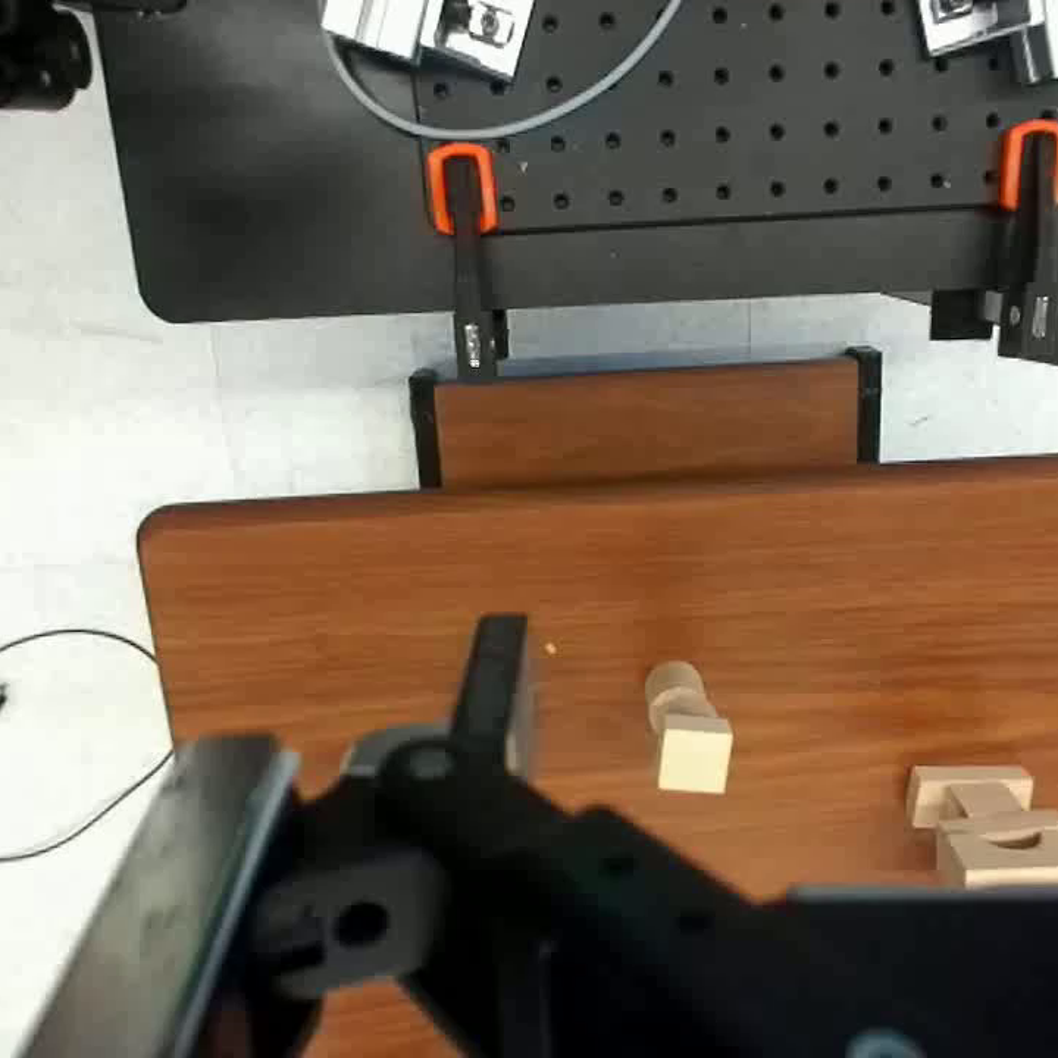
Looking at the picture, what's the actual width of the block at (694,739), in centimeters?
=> about 3.2 cm
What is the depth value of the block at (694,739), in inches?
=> about 18.6 in
